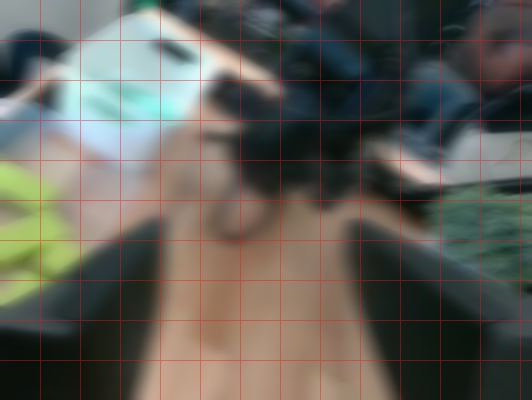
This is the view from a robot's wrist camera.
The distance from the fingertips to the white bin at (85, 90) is 364 mm.
